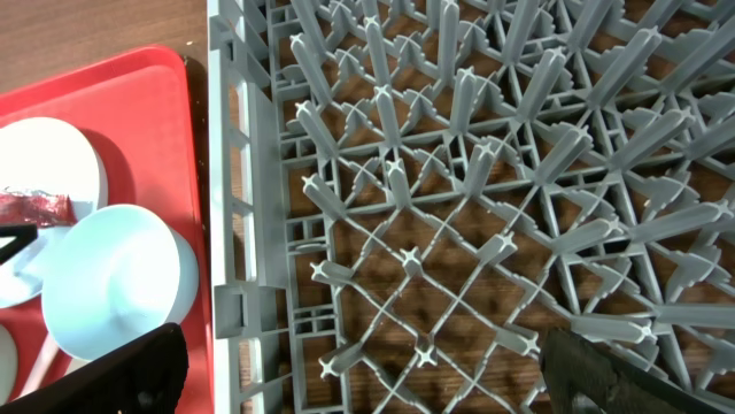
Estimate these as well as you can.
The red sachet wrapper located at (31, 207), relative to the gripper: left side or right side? left
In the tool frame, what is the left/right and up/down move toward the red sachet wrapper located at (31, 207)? left: 31.0 centimeters, down: 7.2 centimeters
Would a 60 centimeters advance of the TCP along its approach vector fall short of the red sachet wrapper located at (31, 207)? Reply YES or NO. NO
